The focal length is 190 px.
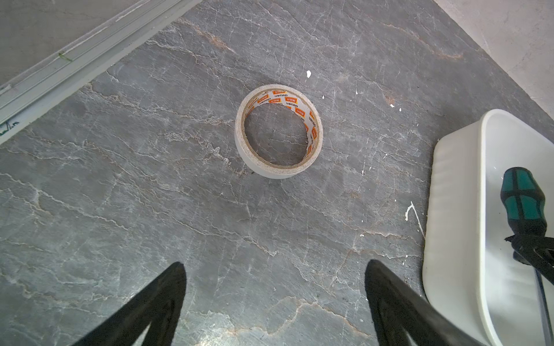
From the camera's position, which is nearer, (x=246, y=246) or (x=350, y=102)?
(x=246, y=246)

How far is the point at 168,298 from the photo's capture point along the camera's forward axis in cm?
8.1

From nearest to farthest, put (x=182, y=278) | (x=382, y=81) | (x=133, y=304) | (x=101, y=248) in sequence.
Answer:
(x=133, y=304) → (x=182, y=278) → (x=101, y=248) → (x=382, y=81)

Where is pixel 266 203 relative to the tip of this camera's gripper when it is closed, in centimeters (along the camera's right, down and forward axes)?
(-1.0, -1.7, 10.1)

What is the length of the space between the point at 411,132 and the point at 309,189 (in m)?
0.179

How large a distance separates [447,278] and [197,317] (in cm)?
23.8

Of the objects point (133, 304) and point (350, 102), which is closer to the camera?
point (133, 304)

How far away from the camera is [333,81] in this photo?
258mm

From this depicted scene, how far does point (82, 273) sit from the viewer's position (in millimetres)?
147

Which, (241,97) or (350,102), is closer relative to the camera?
(241,97)

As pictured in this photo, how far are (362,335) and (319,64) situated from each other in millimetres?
294

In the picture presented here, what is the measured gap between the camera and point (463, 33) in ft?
1.228

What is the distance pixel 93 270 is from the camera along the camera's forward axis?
14.9 cm

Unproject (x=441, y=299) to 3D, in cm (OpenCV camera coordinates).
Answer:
(17.0, 12.6, 19.9)

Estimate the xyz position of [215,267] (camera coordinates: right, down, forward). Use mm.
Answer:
(-53, 82, 172)

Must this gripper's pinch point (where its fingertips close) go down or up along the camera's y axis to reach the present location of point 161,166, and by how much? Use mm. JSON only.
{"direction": "up", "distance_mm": 53}

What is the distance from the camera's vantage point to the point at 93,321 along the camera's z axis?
0.467 feet

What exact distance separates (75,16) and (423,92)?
1.491 ft

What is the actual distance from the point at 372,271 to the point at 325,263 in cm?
11.9

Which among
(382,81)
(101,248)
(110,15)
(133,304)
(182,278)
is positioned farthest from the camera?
(382,81)

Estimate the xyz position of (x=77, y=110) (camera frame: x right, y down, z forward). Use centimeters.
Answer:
(-17.7, -4.8, 17.1)

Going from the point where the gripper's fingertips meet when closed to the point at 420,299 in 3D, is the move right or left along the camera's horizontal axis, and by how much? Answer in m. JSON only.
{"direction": "right", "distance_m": 0.051}

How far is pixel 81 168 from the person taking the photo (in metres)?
0.162

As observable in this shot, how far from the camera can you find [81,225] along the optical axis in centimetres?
15.3

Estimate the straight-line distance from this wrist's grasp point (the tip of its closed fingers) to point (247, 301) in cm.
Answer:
10.1

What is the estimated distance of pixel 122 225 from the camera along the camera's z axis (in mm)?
161

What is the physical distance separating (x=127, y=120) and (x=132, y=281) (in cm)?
13.1
